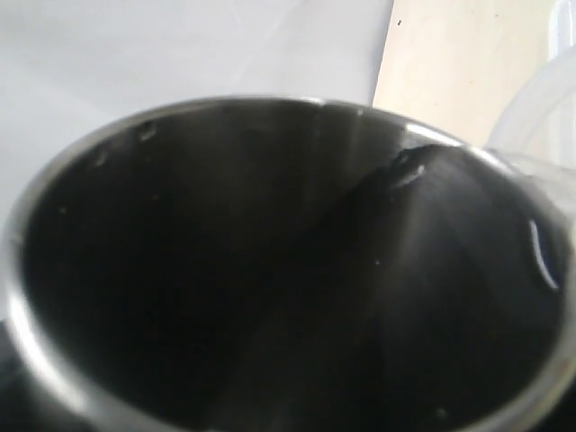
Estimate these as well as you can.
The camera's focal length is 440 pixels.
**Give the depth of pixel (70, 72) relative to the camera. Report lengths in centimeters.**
In camera coordinates, pixel (70, 72) has a depth of 39 cm.

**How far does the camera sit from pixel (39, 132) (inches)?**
The range from the camera to pixel (39, 132) is 14 in.

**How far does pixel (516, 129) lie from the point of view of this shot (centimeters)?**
Along the camera's viewing axis, pixel (516, 129) is 33 cm out.

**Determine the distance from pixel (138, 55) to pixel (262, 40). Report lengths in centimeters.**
Pixel (262, 40) lies at a distance from pixel (138, 55) of about 14 cm.

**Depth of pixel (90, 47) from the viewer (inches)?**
The estimated depth of pixel (90, 47) from the camera is 16 in.

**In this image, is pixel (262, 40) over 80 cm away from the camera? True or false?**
False.

